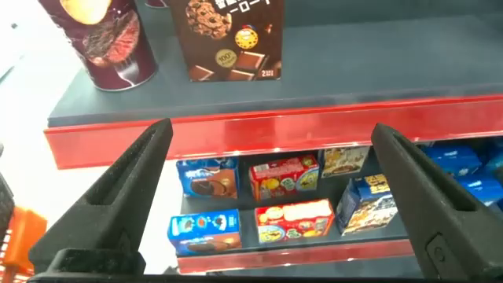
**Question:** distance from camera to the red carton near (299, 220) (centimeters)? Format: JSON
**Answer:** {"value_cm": 53.1}

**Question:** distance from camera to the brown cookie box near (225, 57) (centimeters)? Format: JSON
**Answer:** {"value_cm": 25.7}

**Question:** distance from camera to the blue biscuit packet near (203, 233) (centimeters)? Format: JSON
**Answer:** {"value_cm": 52.0}

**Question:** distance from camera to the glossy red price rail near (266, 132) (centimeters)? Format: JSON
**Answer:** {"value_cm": 25.5}

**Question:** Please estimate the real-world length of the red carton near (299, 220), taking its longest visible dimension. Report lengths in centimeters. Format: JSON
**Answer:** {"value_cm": 16.2}

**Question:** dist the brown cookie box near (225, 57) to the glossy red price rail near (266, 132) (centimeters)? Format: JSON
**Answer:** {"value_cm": 8.5}

